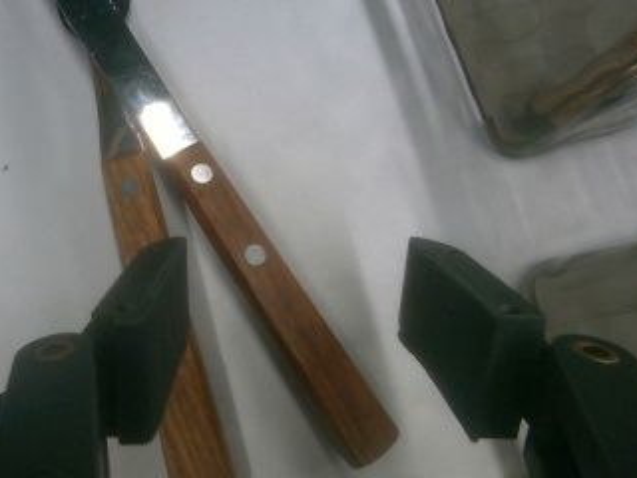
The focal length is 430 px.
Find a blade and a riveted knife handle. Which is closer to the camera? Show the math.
Blade: pixel (94, 20), depth: about 13.3 cm
Riveted knife handle: pixel (355, 417), depth: about 11.2 cm
Compare the depths: 11.2 < 13.3
Closer: riveted knife handle
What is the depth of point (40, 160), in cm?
13.4
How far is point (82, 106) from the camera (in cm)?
13.7
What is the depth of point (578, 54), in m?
0.137
